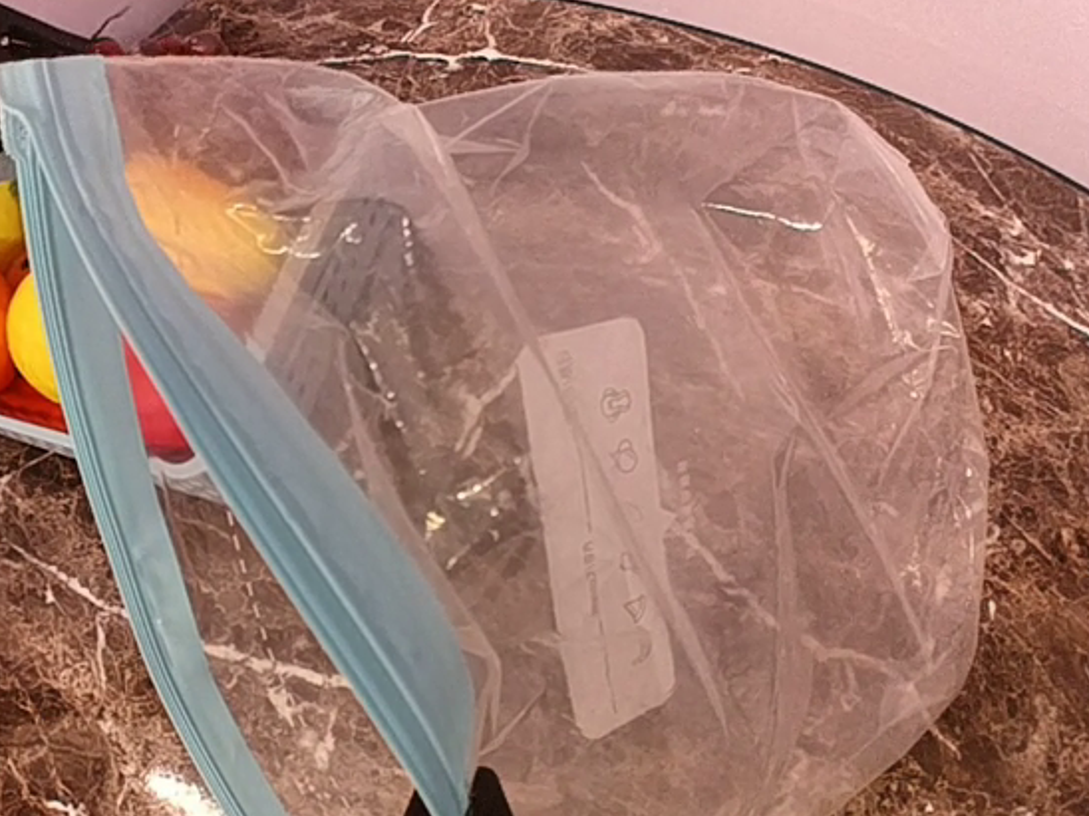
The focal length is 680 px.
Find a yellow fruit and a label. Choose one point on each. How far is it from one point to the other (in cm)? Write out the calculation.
Yellow fruit: at (26, 332), depth ≈ 27.1 cm
Label: at (601, 489), depth ≈ 29.2 cm
Offset in the image plane ≈ 27.3 cm
Depth offset = 29.2 − 27.1 = 2.1 cm
Distance = √(offset in the image plane² + depth offset²) = √(27.3² + 2.1²) = 27.4 cm
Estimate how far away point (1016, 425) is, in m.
0.27
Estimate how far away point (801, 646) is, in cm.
25.6
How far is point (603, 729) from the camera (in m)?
0.26
